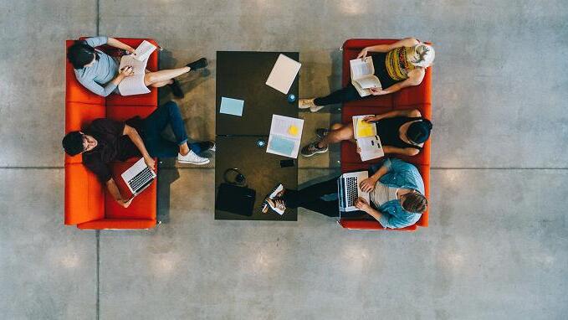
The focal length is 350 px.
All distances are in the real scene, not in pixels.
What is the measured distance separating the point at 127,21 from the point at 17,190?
2146 mm

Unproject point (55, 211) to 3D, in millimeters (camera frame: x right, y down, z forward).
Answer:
(-2429, 547, 3771)

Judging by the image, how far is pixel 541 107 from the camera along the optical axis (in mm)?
3838

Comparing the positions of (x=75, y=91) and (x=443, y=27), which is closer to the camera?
(x=75, y=91)

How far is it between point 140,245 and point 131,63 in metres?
1.87

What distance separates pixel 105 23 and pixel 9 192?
2065mm

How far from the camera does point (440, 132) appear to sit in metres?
3.85

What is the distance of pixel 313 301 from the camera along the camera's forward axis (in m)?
3.77

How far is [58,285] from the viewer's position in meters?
3.75

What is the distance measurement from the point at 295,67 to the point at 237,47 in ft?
2.94

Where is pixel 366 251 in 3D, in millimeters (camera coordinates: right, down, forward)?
(886, 980, 3795)

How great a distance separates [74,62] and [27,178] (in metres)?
1.77

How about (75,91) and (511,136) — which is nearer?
(75,91)

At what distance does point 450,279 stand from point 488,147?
148 centimetres

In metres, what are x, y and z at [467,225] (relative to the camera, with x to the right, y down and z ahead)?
(1.97, 0.71, 3.82)

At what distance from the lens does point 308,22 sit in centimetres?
383

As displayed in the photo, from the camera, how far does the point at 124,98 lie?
11.4 ft

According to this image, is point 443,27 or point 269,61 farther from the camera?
point 443,27

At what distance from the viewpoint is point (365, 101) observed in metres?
3.52

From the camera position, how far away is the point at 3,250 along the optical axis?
12.3 ft

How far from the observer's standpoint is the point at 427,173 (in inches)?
125
